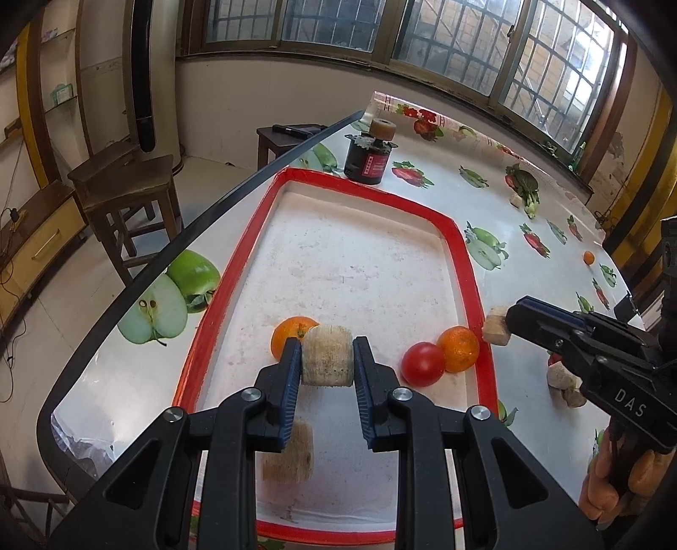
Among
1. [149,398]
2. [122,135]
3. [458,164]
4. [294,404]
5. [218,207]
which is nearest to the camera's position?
[294,404]

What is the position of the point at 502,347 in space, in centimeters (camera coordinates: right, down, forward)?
(17.9, 7.1, 21.2)

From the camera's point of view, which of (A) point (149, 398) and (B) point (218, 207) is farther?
(B) point (218, 207)

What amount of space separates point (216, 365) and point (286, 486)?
0.092 metres

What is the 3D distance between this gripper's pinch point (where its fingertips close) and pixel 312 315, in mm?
66

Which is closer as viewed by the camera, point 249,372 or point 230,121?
point 249,372

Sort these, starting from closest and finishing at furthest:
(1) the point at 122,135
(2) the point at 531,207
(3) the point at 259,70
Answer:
(2) the point at 531,207 → (3) the point at 259,70 → (1) the point at 122,135

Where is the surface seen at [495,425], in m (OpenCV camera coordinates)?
(0.052, 0.046, 0.058)

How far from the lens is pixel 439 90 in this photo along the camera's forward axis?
954 mm

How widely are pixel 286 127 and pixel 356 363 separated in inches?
49.78

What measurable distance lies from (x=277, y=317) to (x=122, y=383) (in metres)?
0.127

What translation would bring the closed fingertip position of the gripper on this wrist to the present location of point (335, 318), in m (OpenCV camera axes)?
(0.008, -0.003, 0.067)

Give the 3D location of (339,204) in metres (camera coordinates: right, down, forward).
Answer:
(0.016, -0.082, 0.284)

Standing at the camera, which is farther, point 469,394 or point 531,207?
point 531,207

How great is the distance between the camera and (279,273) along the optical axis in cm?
21.3

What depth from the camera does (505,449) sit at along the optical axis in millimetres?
49

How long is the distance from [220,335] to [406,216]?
0.757 ft

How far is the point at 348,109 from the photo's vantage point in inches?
47.30

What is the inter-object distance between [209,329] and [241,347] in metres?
0.029

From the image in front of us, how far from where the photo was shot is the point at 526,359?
0.680 feet

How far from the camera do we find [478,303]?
8.09 inches

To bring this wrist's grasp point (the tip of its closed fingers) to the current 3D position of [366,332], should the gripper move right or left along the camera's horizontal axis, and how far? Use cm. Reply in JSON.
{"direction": "right", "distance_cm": 3.2}

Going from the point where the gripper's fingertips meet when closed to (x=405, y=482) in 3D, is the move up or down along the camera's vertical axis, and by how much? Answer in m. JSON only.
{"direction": "down", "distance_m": 0.017}

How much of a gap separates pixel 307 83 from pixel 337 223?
4.435ft

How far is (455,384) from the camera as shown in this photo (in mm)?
180

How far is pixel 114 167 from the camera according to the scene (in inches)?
33.68

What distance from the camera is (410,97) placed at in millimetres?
1035
